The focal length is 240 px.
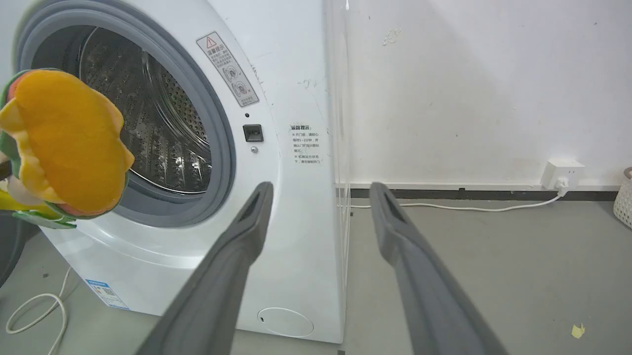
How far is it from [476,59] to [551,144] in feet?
1.24

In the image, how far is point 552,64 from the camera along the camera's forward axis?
62.6 cm

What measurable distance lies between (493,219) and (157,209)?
92.5cm

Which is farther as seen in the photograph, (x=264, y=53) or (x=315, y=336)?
(x=315, y=336)

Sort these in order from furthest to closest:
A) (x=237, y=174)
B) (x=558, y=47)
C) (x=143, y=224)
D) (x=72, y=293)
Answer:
(x=72, y=293) > (x=558, y=47) > (x=143, y=224) > (x=237, y=174)

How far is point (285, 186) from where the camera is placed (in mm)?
301

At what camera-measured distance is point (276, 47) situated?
22.4cm

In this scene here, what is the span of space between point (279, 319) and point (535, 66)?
0.91 meters

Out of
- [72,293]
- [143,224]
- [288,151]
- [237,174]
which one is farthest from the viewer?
[72,293]

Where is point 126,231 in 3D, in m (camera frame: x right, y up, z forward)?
(-0.352, -0.108, 0.445)

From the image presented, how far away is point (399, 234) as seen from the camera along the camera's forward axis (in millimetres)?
79

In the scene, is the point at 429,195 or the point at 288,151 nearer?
the point at 288,151

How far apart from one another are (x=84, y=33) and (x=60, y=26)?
0.261 ft

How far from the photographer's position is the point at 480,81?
2.207ft

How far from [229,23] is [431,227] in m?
0.78

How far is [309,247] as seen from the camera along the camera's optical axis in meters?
0.35

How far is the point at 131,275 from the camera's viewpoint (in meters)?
0.49

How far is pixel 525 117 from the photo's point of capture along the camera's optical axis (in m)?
0.70

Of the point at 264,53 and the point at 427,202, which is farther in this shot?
the point at 427,202

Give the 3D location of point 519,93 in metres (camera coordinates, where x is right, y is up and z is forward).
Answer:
(0.587, 0.232, 0.671)

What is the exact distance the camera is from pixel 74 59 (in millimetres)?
359

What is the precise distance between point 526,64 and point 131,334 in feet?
4.06

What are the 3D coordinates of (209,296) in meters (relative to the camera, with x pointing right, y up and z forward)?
(-0.027, -0.031, 0.062)
